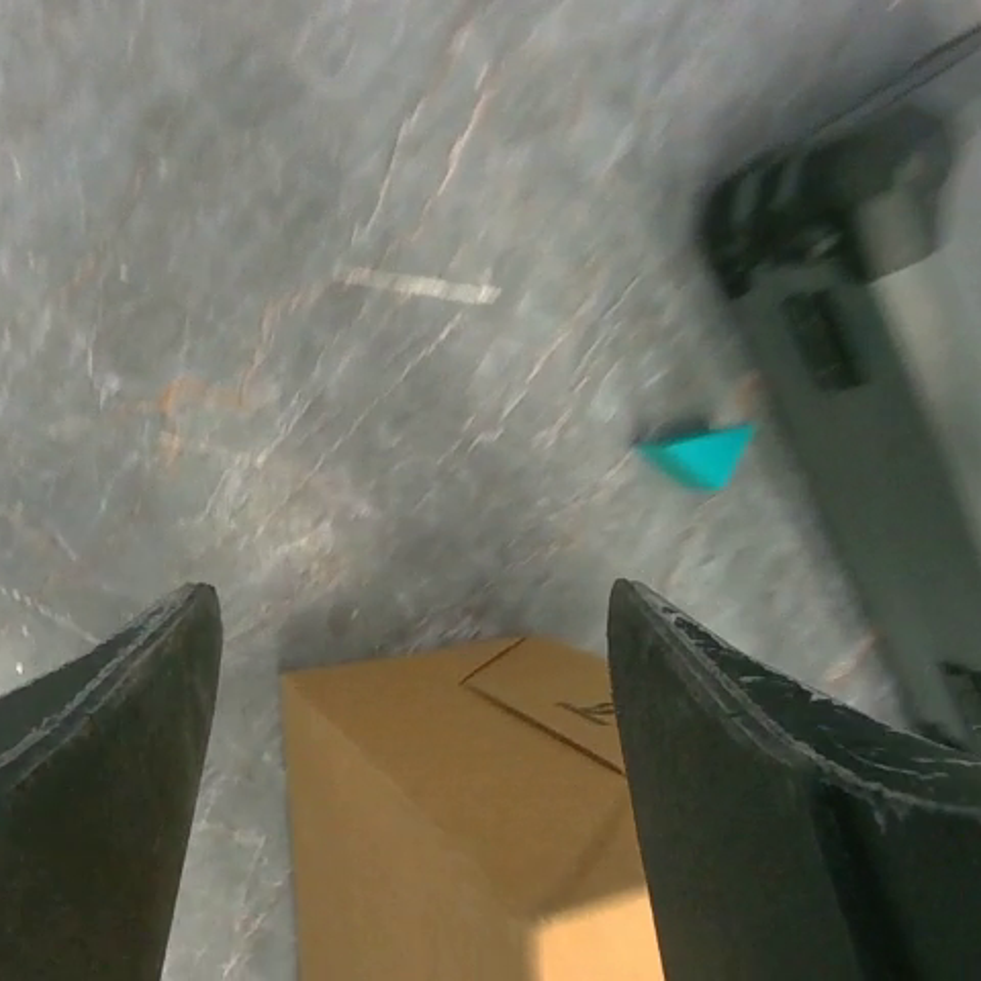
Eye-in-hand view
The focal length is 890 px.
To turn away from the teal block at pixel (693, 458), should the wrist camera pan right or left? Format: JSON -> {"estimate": "left"}
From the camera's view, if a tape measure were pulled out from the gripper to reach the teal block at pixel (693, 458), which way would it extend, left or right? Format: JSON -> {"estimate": "right"}
